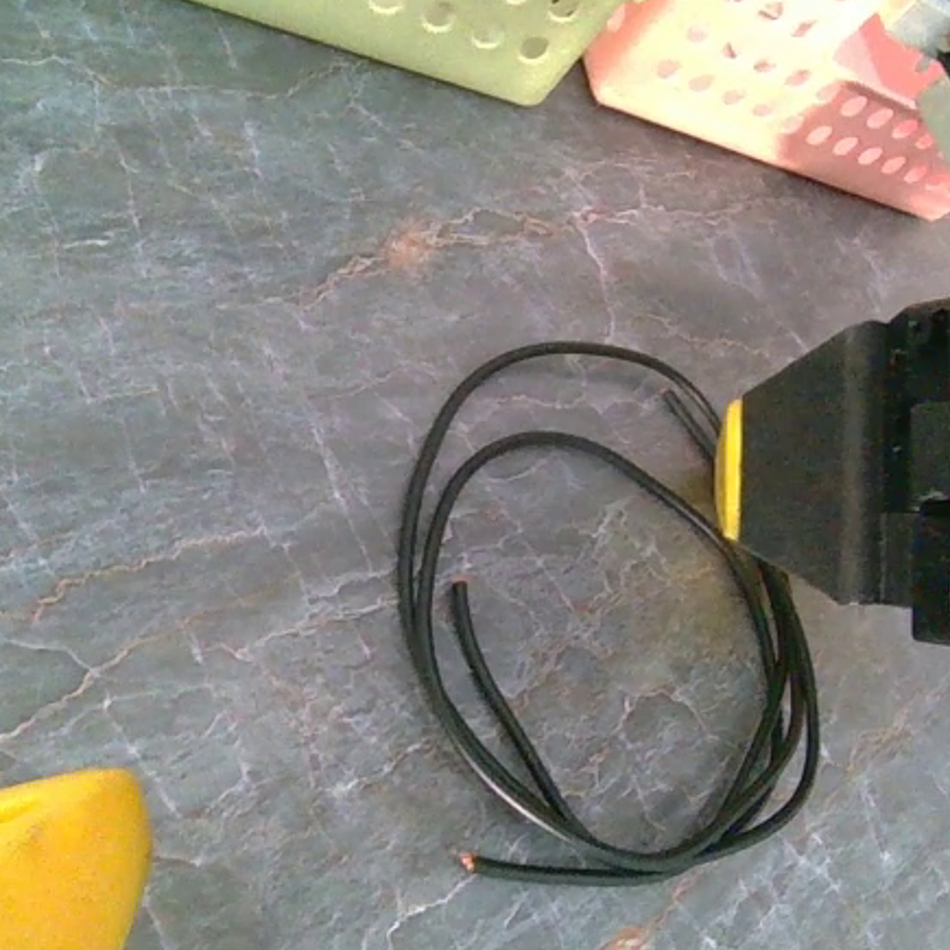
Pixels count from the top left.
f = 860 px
[request] Would the fingertips stop short of the green basket @ column 496, row 31 with the gripper advancing 40 centimetres?
[reply] no
[request] is the pink basket @ column 776, row 66 on the left or right of the robot's hand in this shot?
[reply] right
[request] So in this frame, is the gripper off to the right or the left of the green basket @ column 496, row 31?
[reply] right
[request] Hey, if I want the gripper to line up with the pink basket @ column 776, row 66, should it head down or up in the picture?
[reply] up
[request] In the camera frame, which vertical direction should the end effector take to move away from the green basket @ column 496, row 31: up or down?
[reply] down
[request] In the direction the gripper is pointing, would moving 20 centimetres leave the fingertips short of the pink basket @ column 776, row 66?
[reply] yes
